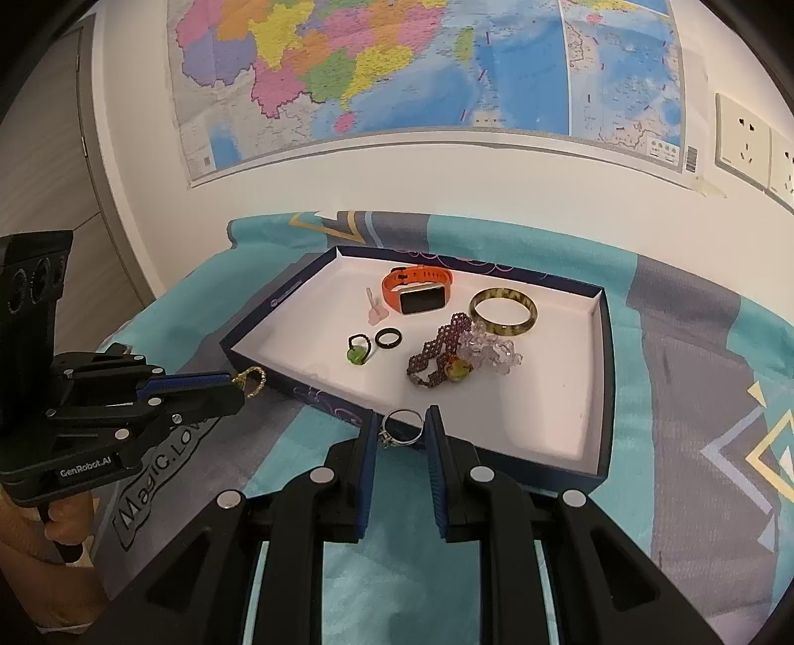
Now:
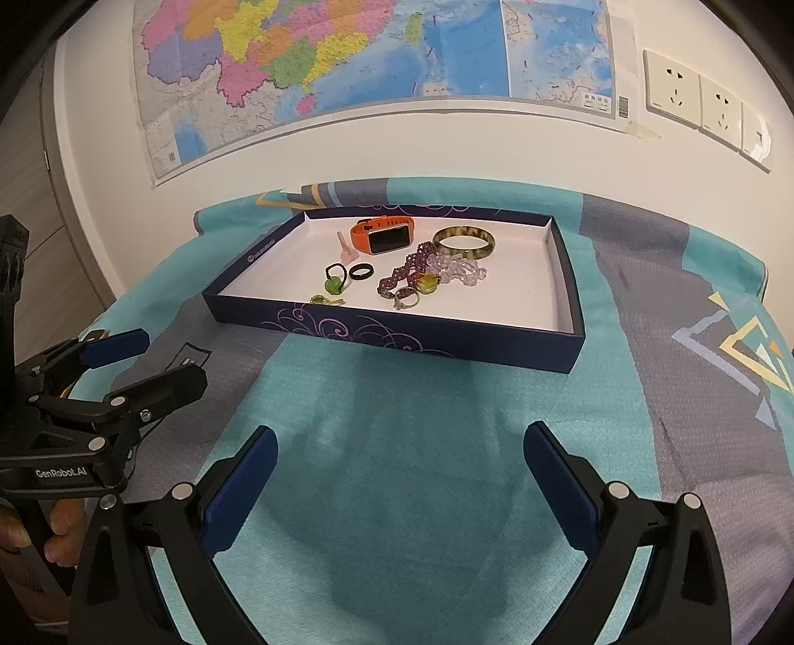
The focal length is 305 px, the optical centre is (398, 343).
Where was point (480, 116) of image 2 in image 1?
[535, 156]
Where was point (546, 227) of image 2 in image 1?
[595, 299]
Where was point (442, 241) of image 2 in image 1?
[479, 306]
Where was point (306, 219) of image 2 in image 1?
[338, 255]
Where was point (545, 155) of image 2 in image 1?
[602, 207]
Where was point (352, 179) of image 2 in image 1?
[391, 211]
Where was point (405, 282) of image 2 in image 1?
[435, 363]
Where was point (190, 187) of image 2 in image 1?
[224, 194]
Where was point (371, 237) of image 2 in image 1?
[403, 297]
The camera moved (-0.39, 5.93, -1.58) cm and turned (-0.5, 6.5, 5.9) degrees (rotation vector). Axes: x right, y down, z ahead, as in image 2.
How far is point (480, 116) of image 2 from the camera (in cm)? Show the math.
Match in image 1: (535, 156)
Lens distortion: too large to triangulate
Depth by eye ≈ 28.2 cm
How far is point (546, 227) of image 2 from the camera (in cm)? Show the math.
Match in image 1: (595, 299)
Lens distortion: too large to triangulate
Depth by eye ≈ 27.1 cm
